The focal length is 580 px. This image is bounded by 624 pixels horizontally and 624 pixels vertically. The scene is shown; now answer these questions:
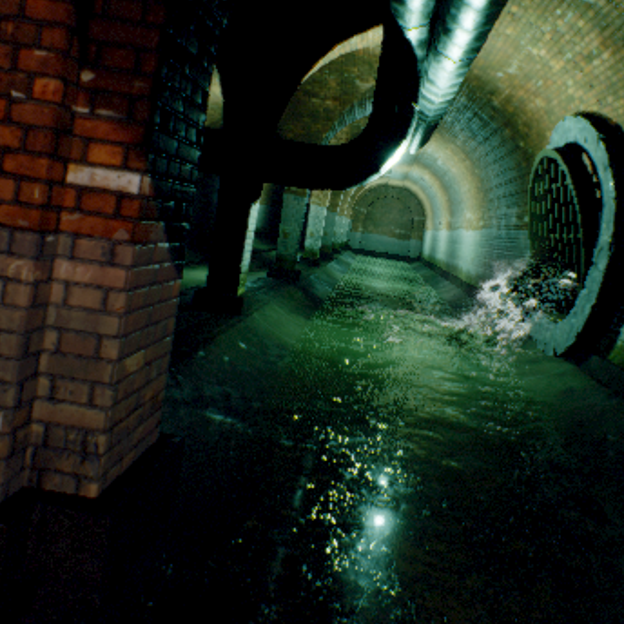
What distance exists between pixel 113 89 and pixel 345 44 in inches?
248

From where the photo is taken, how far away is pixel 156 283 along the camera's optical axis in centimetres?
264

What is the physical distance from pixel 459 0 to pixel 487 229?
429 inches

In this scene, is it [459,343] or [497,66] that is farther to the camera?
[459,343]

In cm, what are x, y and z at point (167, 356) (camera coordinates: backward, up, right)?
(-299, -20, -70)

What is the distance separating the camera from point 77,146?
2278mm

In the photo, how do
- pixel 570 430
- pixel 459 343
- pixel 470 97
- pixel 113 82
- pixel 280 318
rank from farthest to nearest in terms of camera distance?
1. pixel 470 97
2. pixel 459 343
3. pixel 280 318
4. pixel 570 430
5. pixel 113 82

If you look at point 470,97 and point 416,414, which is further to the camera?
point 470,97

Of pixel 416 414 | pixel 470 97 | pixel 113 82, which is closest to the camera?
pixel 113 82

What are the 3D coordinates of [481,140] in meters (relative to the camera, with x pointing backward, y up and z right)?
(-13.15, 4.10, 4.06)

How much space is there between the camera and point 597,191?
747 centimetres

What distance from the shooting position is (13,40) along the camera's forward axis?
6.85 feet

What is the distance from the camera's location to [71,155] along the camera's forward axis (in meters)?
2.28

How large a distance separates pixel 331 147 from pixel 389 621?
600cm

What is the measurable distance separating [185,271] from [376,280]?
8.49 metres

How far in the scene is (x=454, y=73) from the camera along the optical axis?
6.81 meters

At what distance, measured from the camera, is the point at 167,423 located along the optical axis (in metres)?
4.04

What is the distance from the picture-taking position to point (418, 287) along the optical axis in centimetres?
1982

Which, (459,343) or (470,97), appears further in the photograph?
(470,97)

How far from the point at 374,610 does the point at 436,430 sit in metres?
2.85

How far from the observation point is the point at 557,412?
6.10m

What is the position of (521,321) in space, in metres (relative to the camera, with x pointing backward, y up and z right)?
(-10.34, -0.16, 3.83)

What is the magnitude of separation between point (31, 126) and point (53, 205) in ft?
0.97
